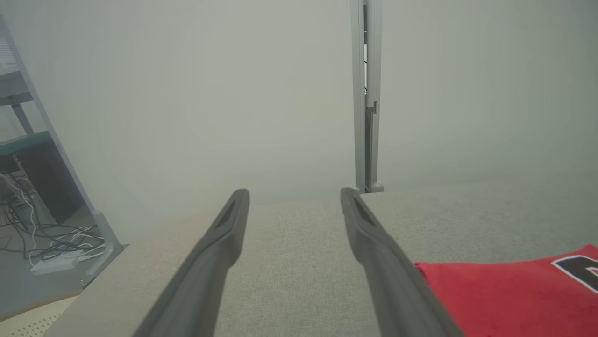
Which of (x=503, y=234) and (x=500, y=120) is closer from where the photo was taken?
(x=503, y=234)

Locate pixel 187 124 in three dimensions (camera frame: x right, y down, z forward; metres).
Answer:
(-0.346, -0.166, 0.698)

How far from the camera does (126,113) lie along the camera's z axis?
0.69 metres

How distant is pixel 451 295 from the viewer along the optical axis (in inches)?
7.49

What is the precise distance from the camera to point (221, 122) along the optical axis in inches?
27.24

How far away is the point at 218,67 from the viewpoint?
632 mm

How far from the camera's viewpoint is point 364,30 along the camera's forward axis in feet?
1.99

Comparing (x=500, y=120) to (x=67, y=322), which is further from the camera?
(x=500, y=120)

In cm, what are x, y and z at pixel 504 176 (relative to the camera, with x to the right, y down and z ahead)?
(66.9, -0.7, 72.5)

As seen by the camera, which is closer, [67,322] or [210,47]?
[67,322]

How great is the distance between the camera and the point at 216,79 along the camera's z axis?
2.117 ft

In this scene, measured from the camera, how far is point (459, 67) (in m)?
0.61

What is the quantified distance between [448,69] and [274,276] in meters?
0.69

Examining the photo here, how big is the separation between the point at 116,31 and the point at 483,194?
0.96 metres

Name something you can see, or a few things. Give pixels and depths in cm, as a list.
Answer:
- garment (505, 295): 18.6 cm

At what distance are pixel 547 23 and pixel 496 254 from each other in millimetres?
710

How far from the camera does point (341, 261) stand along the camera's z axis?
0.29 metres

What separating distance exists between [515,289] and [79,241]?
1547 millimetres
